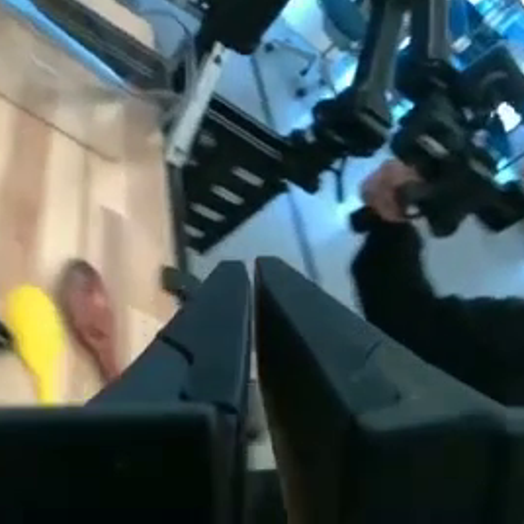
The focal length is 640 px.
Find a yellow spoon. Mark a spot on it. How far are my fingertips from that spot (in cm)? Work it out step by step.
Where the fingertips would meet: at (256, 288), depth ~ 11.0 cm
Yellow spoon: at (34, 321), depth ~ 43.8 cm
Ahead = object depth - fingertip depth = 43.8 - 11.0 = 32.8 cm
Right of the fingertips ~ -12.3 cm
Down from the fingertips ~ 8.0 cm
Straight-line distance = sqrt(ahead**2 + right**2 + down**2) = sqrt(32.8**2 + (-12.3)**2 + 8.0**2) = 35.9 cm
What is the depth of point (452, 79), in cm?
76.1
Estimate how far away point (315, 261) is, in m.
2.762
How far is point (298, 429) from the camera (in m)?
0.077
